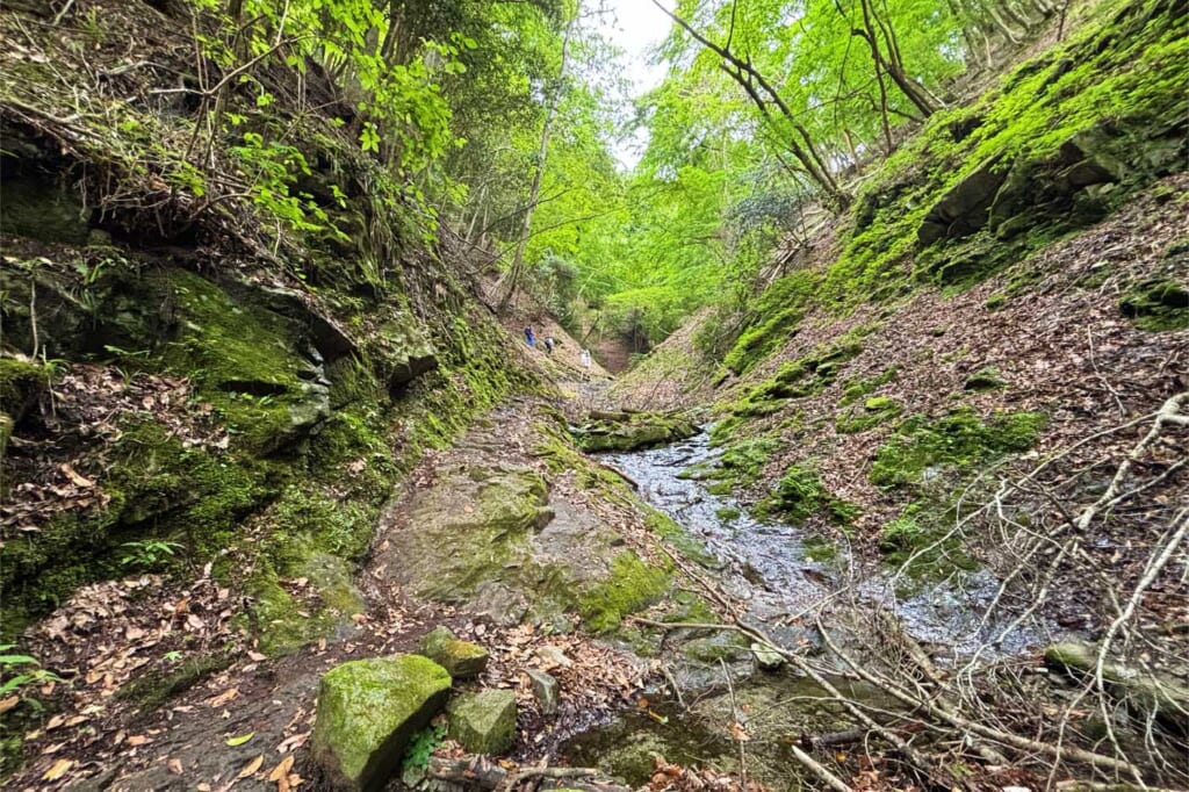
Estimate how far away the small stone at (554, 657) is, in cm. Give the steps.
Edge pixels: (545, 645), (568, 667)
Physical size ≈ 28.6 cm
Size in pixels = √((568 − 545)² + (667 − 645)²) = 32 px
Focal length ≈ 460 px
Distance from the camera = focal length × physical size ÷ size in pixels = 460 × 28.6 ÷ 32 = 411.1 cm
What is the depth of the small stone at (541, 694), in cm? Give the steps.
Edge pixels: (536, 669), (550, 715)
Physical size ≈ 38.0 cm
Size in pixels = √((550 − 536)² + (715 − 669)²) = 48 px
Distance from the camera = focal length × physical size ÷ size in pixels = 460 × 38.0 ÷ 48 = 364.2 cm
